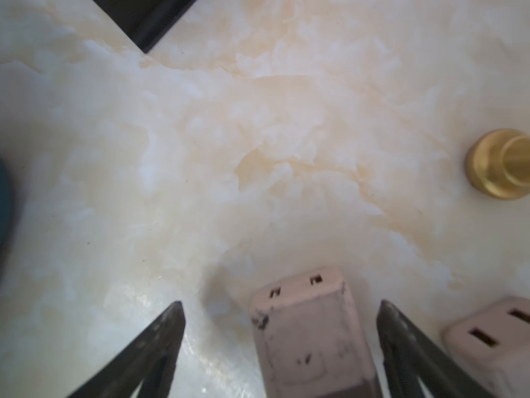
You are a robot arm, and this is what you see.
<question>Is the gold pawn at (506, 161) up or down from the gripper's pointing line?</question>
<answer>Up.</answer>
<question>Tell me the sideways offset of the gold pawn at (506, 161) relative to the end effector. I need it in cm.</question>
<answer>Right by 9.3 centimeters.</answer>
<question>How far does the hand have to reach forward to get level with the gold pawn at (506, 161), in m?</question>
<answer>~0.027 meters.</answer>
